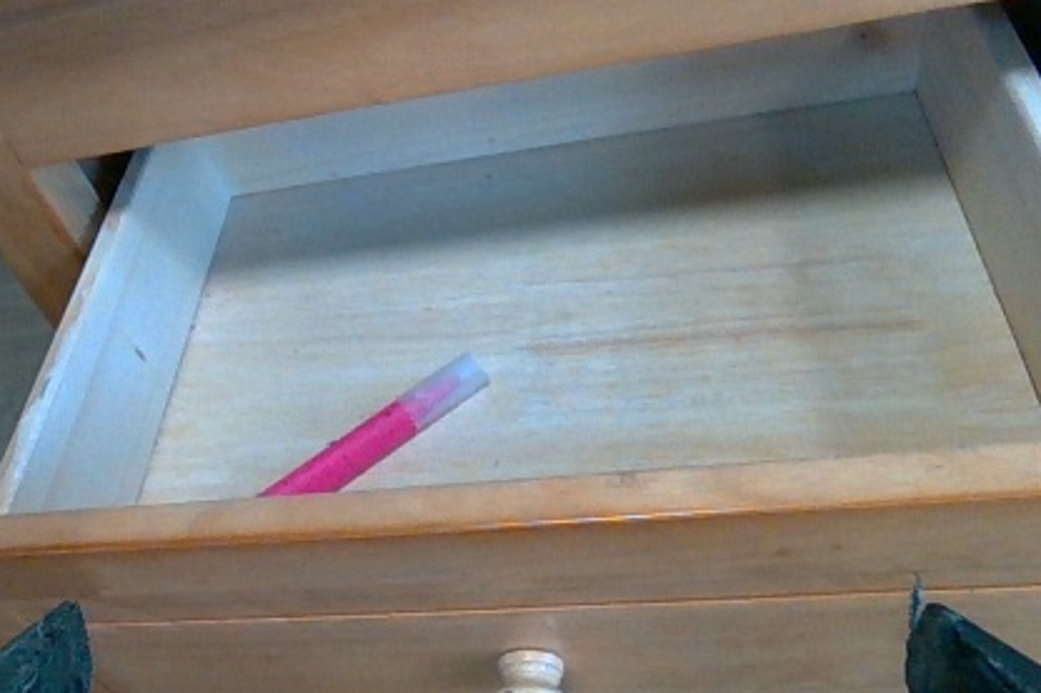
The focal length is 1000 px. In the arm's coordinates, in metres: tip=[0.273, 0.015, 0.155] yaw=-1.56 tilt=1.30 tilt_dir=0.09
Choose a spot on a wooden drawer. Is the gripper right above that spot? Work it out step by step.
Wooden drawer: pixel (596, 631)
Spot straight below the gripper: below the picture
Gap right in the picture ≈ 0.003 m
Gap up in the picture ≈ 0.090 m
Picture right, in the arm's axes = (cos(yaw), sin(yaw)) = (cos(-1.56), sin(-1.56)) = (0.011, -1.000)
Picture up, in the arm's axes = (-sin(yaw), cos(yaw)) = (1.000, 0.011)
Move = gap right × picture right + gap up × picture up = 0.003 × (0.011, -1.000) + 0.090 × (1.000, 0.011) = (0.090, -0.002) m
Target = tip + move = (0.273, 0.015) + (0.090, -0.002) = (0.363, 0.013) m
Length of the move = √(0.090² + (-0.002)²) = 0.090 m
Lined up (within 0.02 m)? 0.090 ≥ 0.02, so no
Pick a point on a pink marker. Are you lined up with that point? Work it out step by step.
Pink marker: pixel (374, 429)
Spot straight below the gripper: below the picture
Gap right in the picture ≈ -0.074 m
Gap up in the picture ≈ 0.213 m
Picture right, in the arm's axes = (cos(yaw), sin(yaw)) = (cos(-1.56), sin(-1.56)) = (0.011, -1.000)
Picture up, in the arm's axes = (-sin(yaw), cos(yaw)) = (1.000, 0.011)
Move = gap right × picture right + gap up × picture up = -0.074 × (0.011, -1.000) + 0.213 × (1.000, 0.011) = (0.212, 0.076) m
Target = tip + move = (0.273, 0.015) + (0.212, 0.076) = (0.485, 0.091) m
Length of the move = √(0.212² + 0.076²) = 0.225 m
Lined up (within 0.02 m)? 0.225 ≥ 0.02, so no
